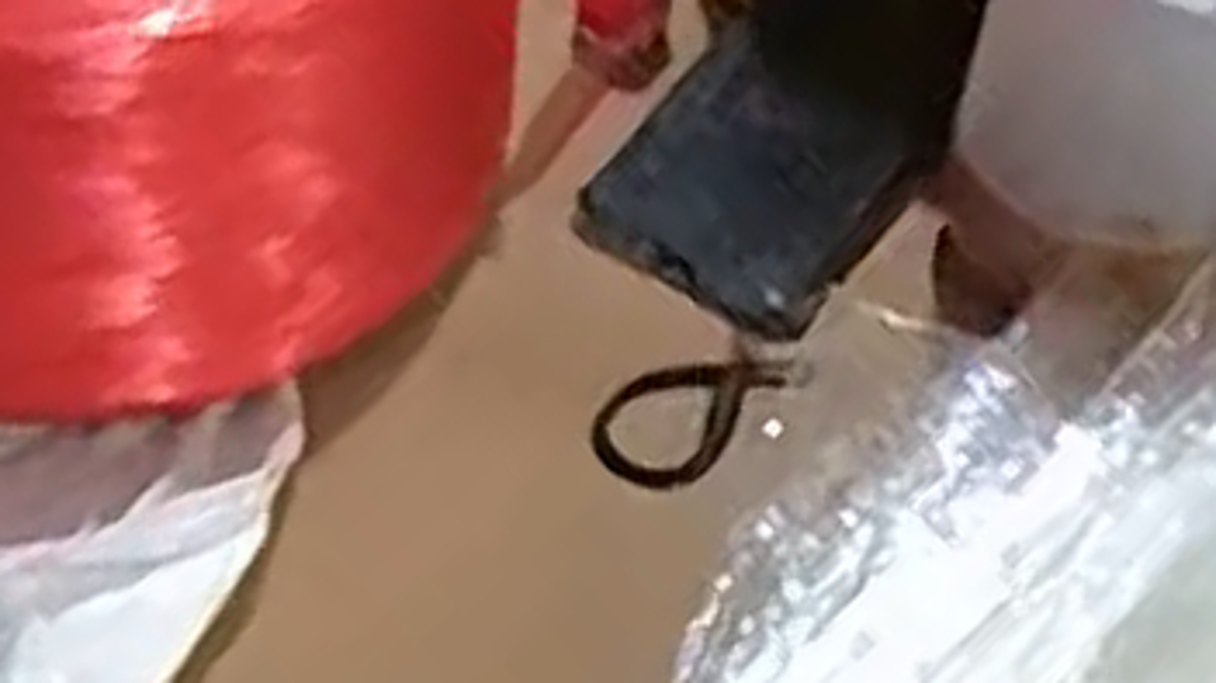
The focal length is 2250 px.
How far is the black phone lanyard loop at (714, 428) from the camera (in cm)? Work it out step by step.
Edge pixels: (747, 343), (615, 478)
Actual size ~ 5.2 cm
Size in pixels = sqrt((747 - 615)**2 + (478 - 343)**2) = 189 px
Depth = focal length * actual size / size in pixels = 2250 * 5.2 / 189 = 61.9 cm
